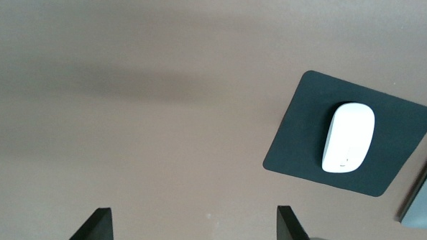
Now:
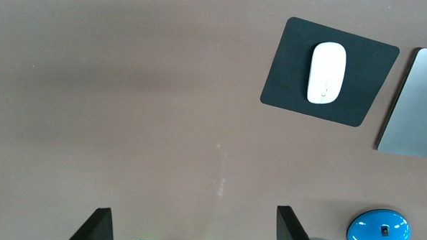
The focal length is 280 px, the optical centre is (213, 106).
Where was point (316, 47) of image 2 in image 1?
[338, 108]
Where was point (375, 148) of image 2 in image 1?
[398, 220]
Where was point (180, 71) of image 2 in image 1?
[162, 130]
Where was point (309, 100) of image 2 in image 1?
[324, 168]
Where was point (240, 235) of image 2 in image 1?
out of view
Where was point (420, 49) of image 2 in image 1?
out of view
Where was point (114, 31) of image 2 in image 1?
[77, 79]
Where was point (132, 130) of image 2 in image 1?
[101, 195]
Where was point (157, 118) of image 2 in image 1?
[133, 182]
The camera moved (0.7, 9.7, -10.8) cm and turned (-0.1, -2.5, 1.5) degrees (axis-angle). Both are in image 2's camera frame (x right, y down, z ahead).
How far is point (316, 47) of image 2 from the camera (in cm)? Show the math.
Match in image 1: (338, 108)
Lens distortion: small
Corrected for the turn = (338, 108) rotated by (0.1, 2.5, -1.5) degrees = (353, 104)
Disparity in y = 104 - 47 = 57 px
Pixels from centre = 104 - 106 = -2 px
Depth = (focal length × move down - pixels from centre × move ahead) / disparity = (280 × 9.7 - (-2) × (-10.8)) / 57 = (2716 - 21.6) / 57 = 2694.4 / 57 = 47.3 cm
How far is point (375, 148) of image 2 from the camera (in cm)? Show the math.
Match in image 1: (398, 220)
Lens distortion: small
Corrected for the turn = (398, 220) rotated by (0.1, 2.5, -1.5) degrees = (419, 218)
Disparity in y = 218 - 148 = 70 px
Pixels from centre = 218 - 106 = 112 px
Depth = (focal length × move down - pixels from centre × move ahead) / disparity = (280 × 9.7 - 112 × (-10.8)) / 70 = (2716 - (-1209.6)) / 70 = 3925.6 / 70 = 56.1 cm
